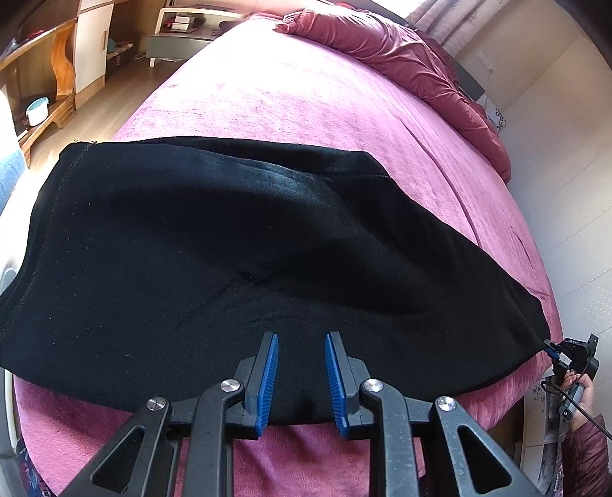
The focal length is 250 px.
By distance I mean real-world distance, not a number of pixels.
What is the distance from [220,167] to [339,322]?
0.488 feet

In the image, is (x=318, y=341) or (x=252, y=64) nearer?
(x=318, y=341)

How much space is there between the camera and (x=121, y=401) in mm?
85

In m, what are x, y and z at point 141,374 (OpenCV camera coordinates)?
(-0.090, 0.067, 0.099)

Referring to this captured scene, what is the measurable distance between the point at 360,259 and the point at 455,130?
127.3 cm

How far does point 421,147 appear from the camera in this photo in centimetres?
47.2

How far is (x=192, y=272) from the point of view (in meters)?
0.141

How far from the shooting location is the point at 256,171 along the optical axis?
0.621 ft

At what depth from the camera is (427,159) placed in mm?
447

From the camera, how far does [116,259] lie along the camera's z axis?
119mm

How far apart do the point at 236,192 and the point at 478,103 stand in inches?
95.96

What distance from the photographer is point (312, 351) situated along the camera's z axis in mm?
153

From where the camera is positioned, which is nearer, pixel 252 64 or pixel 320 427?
pixel 320 427

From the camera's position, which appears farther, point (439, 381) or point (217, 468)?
point (439, 381)

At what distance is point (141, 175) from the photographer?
0.147m

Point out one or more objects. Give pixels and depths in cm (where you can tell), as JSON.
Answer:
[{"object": "pink bed", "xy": [306, 92], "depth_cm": 37.1}, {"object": "crumpled dark red duvet", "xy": [407, 60]}, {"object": "low white bench", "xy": [182, 28]}]

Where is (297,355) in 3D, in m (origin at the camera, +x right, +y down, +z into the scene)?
(-0.005, 0.069, 0.148)

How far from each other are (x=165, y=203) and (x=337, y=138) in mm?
253
